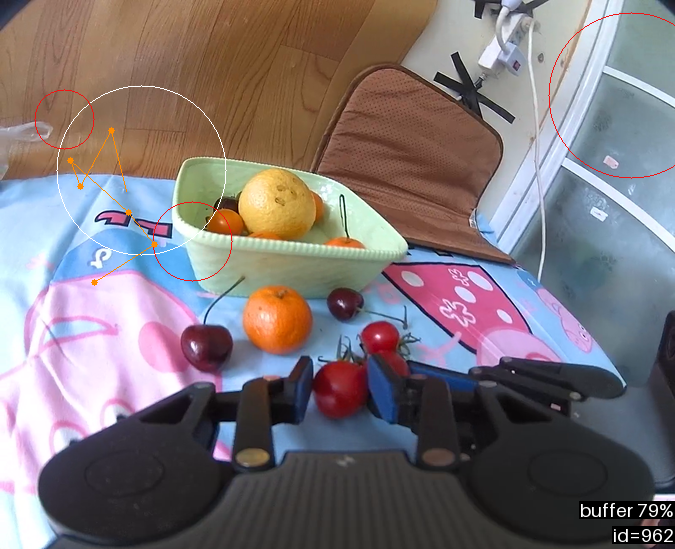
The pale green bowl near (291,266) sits 8 inches from the camera.
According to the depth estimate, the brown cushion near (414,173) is 20 inches from the camera.
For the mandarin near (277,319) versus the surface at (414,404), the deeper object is the mandarin near (277,319).
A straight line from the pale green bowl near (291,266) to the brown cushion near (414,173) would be 16 inches long.
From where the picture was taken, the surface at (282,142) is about 16 inches away.
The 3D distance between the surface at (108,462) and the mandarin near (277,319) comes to 5 inches.
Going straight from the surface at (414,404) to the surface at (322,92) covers 17 inches.
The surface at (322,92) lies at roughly 15 inches from the camera.
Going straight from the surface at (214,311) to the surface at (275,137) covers 12 inches.
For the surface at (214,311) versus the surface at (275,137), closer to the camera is the surface at (214,311).
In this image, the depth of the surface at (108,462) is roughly 2 inches.
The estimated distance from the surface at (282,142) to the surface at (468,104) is 13 inches.
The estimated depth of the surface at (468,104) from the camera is 18 inches.
